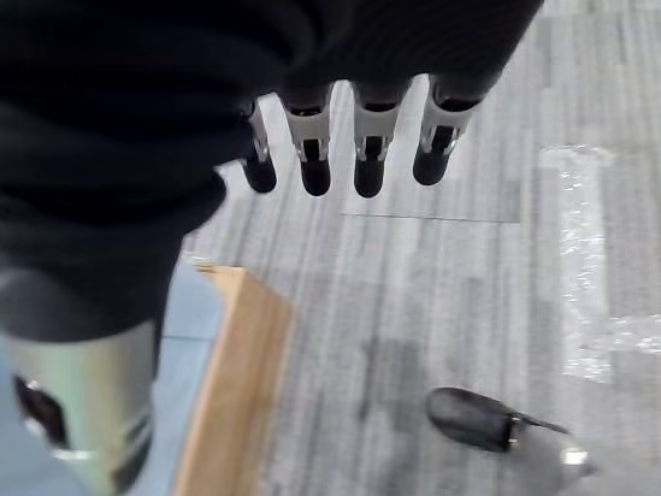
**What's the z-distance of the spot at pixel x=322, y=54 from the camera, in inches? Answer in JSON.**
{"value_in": 3.2}

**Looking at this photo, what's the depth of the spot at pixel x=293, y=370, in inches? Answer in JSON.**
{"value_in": 24.5}

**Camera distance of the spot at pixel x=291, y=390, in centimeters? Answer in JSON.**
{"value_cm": 61.1}

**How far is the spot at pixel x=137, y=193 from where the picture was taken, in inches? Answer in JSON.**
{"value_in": 2.4}

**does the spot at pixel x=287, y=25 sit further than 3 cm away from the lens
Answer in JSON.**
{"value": true}

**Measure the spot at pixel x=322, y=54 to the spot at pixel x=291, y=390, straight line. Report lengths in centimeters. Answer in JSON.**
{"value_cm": 60.0}

